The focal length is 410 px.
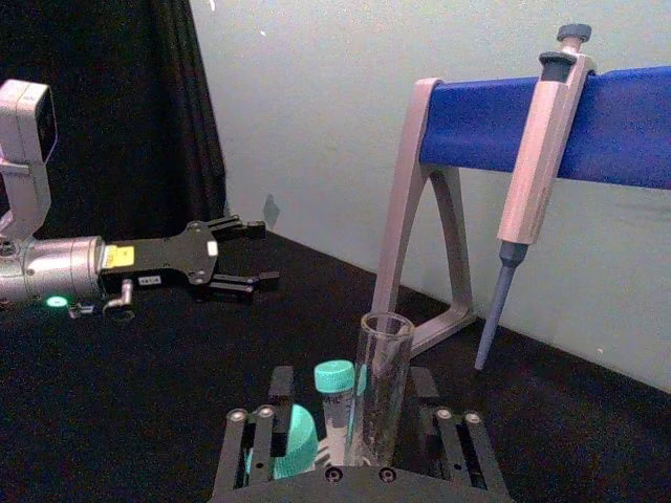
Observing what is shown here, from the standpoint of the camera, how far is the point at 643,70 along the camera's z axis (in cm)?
24.1

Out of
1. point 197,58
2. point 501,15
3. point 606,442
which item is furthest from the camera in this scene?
point 197,58

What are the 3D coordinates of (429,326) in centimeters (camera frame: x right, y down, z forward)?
(10.9, 8.4, 46.6)

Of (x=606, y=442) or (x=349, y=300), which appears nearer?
(x=606, y=442)

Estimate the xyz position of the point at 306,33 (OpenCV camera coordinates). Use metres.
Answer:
(-0.040, -0.334, 0.625)

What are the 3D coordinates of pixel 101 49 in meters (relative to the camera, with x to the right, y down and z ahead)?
(-0.464, -0.405, 0.819)

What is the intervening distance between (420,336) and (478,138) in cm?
22.1

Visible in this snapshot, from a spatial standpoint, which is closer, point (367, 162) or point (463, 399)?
point (463, 399)

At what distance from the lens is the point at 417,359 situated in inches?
16.95

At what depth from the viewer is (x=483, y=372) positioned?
406 millimetres

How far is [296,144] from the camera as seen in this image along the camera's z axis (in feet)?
2.394

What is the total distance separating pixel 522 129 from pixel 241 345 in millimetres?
353

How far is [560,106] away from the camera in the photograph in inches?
9.82

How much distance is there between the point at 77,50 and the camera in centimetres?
79.2

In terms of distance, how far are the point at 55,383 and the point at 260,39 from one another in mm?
615

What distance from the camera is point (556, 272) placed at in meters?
0.424

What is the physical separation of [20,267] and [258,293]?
0.310 metres

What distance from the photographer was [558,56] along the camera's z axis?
0.783ft

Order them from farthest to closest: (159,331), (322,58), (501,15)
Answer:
1. (322,58)
2. (159,331)
3. (501,15)

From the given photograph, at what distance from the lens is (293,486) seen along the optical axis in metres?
0.098

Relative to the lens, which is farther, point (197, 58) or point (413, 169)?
point (197, 58)

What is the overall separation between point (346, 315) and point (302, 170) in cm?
31.9

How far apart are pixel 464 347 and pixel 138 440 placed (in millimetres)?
328
